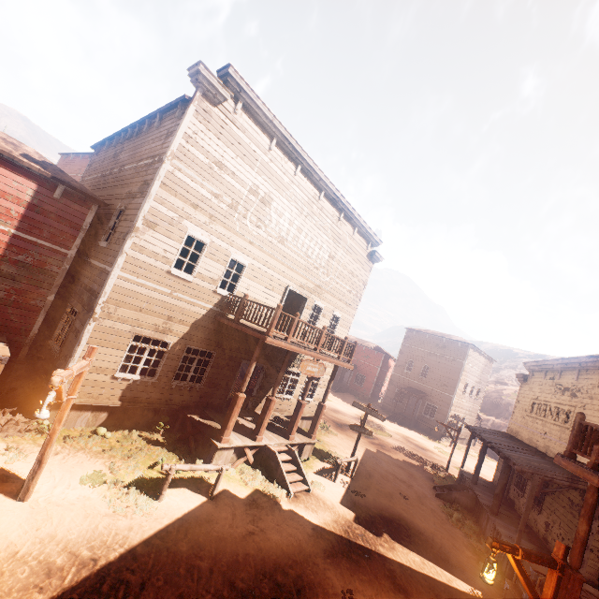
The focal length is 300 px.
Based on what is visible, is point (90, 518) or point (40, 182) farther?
point (40, 182)

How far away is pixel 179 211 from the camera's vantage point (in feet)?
33.5

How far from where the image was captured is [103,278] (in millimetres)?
9461

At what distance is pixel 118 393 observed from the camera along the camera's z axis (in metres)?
9.98

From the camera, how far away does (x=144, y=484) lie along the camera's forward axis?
319 inches

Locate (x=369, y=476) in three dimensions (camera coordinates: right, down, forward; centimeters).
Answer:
(346, 880, 1487)

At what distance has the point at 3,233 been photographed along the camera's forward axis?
9.34m

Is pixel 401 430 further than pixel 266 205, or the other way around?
pixel 401 430

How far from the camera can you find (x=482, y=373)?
36531mm

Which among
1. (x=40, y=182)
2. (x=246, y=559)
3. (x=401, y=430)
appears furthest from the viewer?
(x=401, y=430)

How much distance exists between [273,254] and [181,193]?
4.75m

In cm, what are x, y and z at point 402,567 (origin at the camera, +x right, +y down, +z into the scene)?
(306, 795, 888)

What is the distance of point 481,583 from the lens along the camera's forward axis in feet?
31.4

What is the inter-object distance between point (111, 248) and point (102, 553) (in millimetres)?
8153

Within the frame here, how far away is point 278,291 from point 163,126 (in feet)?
25.9

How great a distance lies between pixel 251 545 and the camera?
7453mm

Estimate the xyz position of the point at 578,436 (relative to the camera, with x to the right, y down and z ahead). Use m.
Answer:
(6.72, 3.30, 7.21)

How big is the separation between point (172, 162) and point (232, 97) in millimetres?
3428

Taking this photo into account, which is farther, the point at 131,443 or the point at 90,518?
the point at 131,443

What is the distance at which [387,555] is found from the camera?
30.1ft

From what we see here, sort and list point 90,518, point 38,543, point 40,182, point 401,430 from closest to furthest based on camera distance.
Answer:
point 38,543 → point 90,518 → point 40,182 → point 401,430

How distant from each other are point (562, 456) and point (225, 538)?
834cm

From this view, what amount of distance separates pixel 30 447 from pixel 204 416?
5.12 metres
